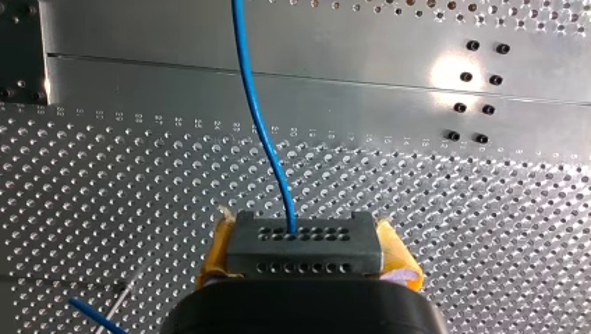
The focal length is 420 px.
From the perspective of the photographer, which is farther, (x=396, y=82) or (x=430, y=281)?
(x=430, y=281)

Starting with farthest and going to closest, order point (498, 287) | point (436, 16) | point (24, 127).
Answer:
1. point (498, 287)
2. point (24, 127)
3. point (436, 16)

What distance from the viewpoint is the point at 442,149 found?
0.45 metres

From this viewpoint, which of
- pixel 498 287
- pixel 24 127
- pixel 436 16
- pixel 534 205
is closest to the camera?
pixel 436 16

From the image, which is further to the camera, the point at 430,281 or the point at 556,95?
the point at 430,281

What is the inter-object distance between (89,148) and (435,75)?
36.4 centimetres

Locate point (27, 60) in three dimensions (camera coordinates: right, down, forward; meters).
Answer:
(-0.264, -0.116, 0.411)

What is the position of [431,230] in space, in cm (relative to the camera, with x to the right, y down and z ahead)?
(15.1, 5.8, 47.5)

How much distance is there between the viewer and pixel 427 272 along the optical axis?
496mm

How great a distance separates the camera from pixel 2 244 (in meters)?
0.48

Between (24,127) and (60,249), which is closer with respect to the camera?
(24,127)

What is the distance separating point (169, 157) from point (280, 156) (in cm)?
11.8

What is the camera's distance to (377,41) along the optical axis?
16.18 inches

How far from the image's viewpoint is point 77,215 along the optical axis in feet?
1.54

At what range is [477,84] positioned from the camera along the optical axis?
0.42 m

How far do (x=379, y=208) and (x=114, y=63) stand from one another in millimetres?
313

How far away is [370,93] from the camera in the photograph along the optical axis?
42.7 centimetres

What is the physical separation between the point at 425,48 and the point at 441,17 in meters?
0.03

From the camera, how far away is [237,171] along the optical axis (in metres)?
0.45

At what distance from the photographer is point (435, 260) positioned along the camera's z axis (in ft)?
1.60

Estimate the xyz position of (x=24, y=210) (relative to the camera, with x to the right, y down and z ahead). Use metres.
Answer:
(-0.303, 0.036, 0.468)

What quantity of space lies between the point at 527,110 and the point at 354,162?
18.3 centimetres

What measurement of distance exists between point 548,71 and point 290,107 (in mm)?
260
